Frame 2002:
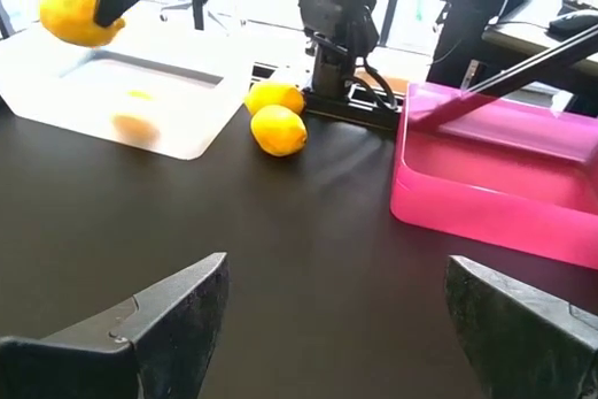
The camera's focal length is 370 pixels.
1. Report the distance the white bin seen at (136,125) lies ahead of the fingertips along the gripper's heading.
11.5in
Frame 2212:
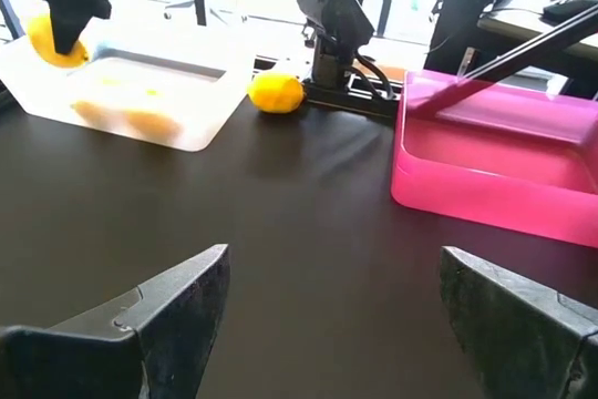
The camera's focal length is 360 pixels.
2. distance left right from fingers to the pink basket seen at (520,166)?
right 10.0in
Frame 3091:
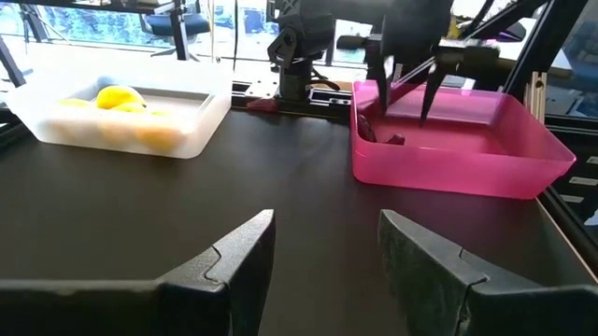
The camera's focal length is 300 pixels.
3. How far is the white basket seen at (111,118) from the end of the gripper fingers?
14.7in
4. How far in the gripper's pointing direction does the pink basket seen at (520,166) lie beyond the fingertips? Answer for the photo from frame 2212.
12.8in
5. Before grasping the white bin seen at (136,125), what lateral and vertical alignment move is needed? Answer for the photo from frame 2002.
left 7.1in, then up 0.3in
